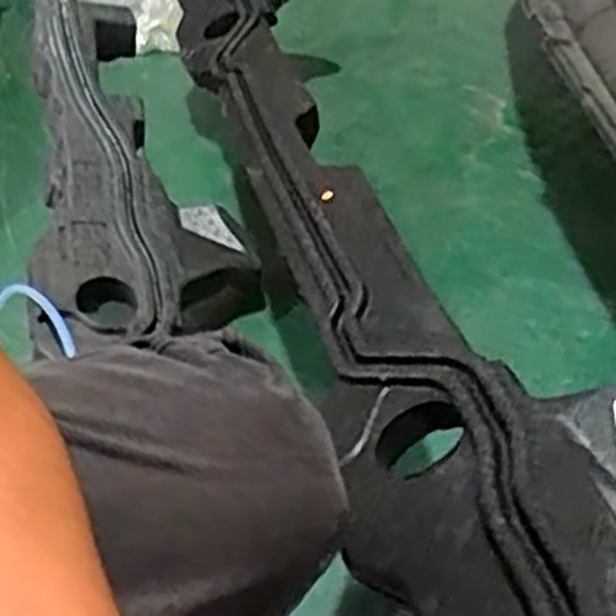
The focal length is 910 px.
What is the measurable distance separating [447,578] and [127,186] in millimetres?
622

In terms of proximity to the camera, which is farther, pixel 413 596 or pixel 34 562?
pixel 413 596

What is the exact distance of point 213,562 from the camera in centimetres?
40.7

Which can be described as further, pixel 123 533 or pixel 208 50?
pixel 208 50

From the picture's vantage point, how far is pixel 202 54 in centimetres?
121.6

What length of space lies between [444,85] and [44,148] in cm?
60.5

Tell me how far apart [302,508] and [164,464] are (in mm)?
68

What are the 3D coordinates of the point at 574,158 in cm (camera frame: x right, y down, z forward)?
(32.0, -18.0, 108.1)

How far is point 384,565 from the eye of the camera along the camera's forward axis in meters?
0.48

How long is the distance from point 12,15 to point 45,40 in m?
0.71

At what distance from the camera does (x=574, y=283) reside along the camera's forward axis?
3.147ft

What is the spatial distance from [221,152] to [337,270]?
543 mm

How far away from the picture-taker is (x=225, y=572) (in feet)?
1.33

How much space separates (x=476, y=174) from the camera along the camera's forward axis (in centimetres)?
113.0

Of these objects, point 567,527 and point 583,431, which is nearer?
point 567,527

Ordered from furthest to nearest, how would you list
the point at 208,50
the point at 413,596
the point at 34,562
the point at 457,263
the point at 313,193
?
the point at 208,50 > the point at 457,263 > the point at 313,193 > the point at 413,596 > the point at 34,562

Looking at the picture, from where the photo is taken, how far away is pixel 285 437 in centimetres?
43.4

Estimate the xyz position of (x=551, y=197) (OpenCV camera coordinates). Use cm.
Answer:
(30.2, -13.7, 112.1)

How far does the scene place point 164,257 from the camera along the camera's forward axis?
35.92 inches

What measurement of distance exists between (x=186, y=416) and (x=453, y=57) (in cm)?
109.9

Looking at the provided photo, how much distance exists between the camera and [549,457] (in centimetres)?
48.0

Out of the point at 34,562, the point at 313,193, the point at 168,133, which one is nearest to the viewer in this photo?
the point at 34,562

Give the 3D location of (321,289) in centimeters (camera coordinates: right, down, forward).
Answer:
(1.1, -1.5, 72.7)
